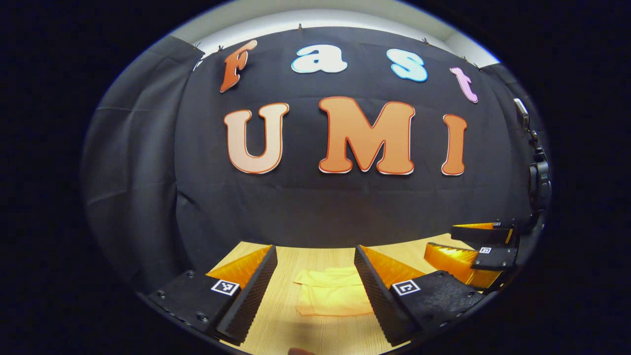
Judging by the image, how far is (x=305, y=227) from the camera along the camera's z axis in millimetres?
637

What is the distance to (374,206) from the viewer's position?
59.5 centimetres

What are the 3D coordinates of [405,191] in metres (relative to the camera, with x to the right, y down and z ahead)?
(0.371, 0.050, 0.567)

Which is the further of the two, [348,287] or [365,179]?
[365,179]

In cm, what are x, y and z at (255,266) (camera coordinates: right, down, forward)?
(-4.5, 7.3, 9.7)

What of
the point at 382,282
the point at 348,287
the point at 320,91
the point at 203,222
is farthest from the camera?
the point at 203,222

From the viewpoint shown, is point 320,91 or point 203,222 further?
point 203,222

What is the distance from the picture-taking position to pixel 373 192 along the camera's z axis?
58.1 centimetres

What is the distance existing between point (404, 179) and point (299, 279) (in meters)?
0.577

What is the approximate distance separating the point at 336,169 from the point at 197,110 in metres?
0.773

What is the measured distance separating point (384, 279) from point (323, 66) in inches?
29.43

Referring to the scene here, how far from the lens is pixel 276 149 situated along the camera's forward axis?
1.893ft

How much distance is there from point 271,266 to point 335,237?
575 millimetres

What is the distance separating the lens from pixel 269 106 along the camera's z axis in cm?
54.7

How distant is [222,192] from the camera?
2.141 feet

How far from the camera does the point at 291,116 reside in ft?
1.790

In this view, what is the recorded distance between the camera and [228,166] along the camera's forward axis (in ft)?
2.048

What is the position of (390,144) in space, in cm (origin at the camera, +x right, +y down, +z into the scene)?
(28.3, -15.5, 52.8)

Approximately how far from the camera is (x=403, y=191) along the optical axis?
569 mm

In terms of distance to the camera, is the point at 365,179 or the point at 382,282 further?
the point at 365,179

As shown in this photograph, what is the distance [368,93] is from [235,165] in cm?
64.0

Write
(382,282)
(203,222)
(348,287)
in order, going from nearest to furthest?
(382,282), (348,287), (203,222)

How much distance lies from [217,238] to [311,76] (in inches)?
38.14
